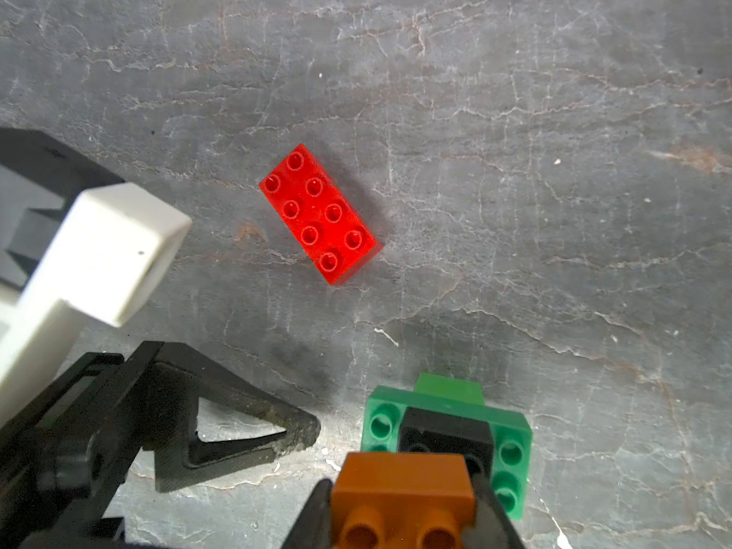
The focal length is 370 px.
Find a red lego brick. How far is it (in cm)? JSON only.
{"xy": [310, 205], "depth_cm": 18.8}
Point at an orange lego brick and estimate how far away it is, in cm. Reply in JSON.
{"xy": [402, 497], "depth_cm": 8.1}
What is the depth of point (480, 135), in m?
0.195
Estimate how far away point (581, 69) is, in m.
0.188
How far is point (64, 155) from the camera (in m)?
0.098
